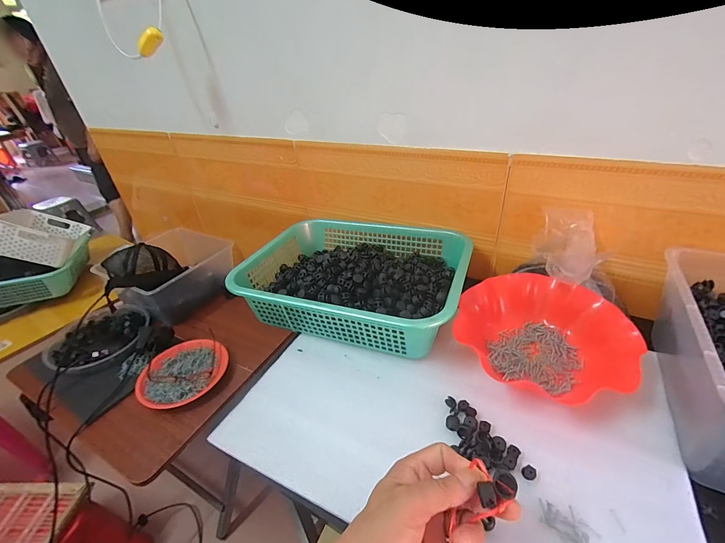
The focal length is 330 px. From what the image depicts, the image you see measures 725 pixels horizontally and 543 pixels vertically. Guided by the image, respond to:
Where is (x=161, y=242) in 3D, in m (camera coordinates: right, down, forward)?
(-0.691, -0.100, 1.150)

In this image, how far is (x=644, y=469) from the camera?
0.366 metres

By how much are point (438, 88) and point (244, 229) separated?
0.750 m

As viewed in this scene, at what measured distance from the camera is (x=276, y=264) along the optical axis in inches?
26.93

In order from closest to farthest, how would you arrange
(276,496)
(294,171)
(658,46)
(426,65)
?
(658,46)
(426,65)
(294,171)
(276,496)

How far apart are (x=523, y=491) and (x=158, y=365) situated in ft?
2.606

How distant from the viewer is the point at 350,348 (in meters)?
0.537

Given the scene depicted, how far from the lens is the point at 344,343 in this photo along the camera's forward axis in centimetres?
54.4

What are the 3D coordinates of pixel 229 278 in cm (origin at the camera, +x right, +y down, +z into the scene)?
(-22.8, 1.2, 57.2)

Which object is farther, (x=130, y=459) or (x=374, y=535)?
(x=130, y=459)

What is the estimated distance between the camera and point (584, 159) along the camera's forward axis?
0.499 metres

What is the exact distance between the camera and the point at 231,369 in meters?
0.787

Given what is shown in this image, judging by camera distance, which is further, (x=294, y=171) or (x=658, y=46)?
(x=294, y=171)

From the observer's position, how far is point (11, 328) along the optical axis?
1.049 metres

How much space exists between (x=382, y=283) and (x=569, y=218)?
0.975ft

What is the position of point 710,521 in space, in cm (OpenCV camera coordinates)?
(34.5, 24.8, 33.1)

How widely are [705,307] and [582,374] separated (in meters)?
0.198

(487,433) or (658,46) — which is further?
(658,46)

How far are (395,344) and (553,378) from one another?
223 mm

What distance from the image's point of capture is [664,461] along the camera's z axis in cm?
36.8

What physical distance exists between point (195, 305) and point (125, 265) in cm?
21.6

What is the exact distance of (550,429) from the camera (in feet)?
1.335

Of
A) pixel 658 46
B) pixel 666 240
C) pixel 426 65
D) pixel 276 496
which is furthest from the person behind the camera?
pixel 276 496
